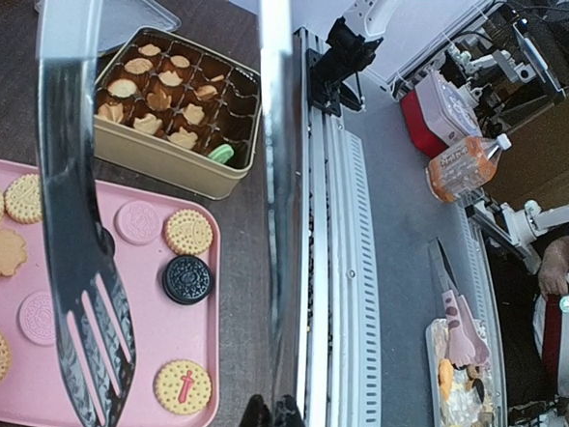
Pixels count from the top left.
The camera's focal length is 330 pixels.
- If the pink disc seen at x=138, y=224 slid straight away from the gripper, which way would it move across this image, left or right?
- Left
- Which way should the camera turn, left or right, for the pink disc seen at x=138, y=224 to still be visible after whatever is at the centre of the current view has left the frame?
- Left
